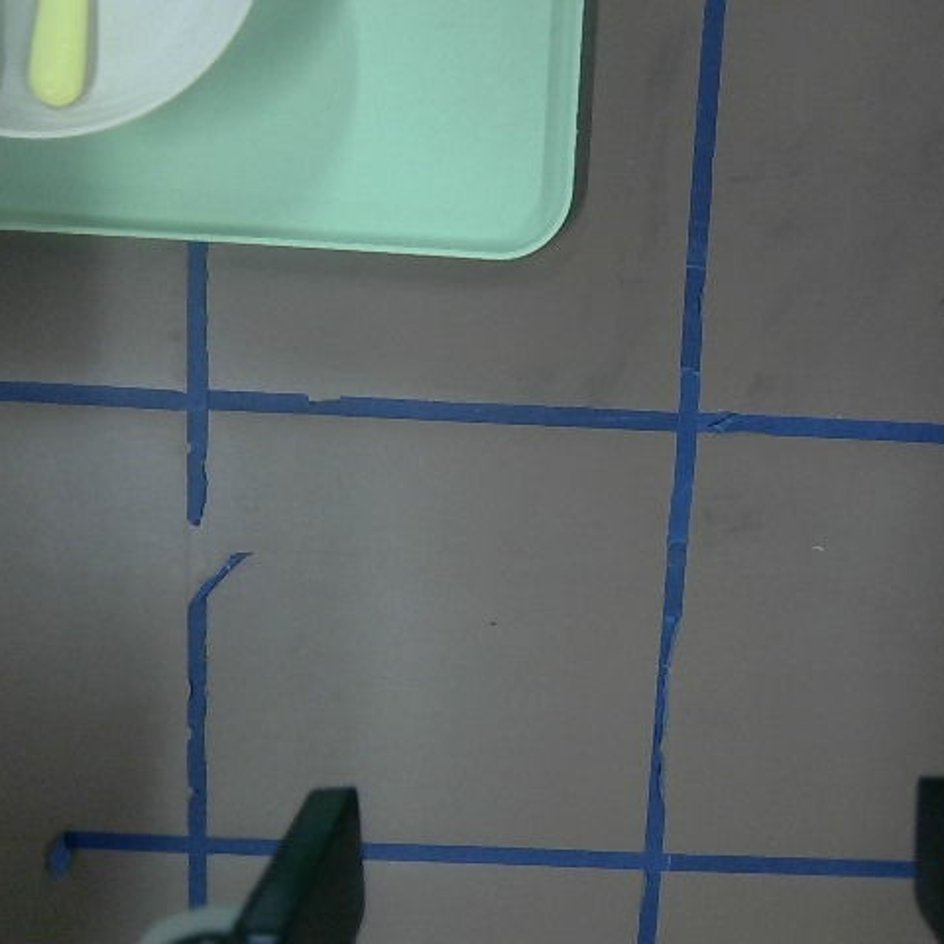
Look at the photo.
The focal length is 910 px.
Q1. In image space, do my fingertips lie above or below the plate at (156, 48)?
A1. below

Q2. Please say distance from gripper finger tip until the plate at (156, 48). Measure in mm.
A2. 417

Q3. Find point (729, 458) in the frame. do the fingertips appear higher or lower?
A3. lower

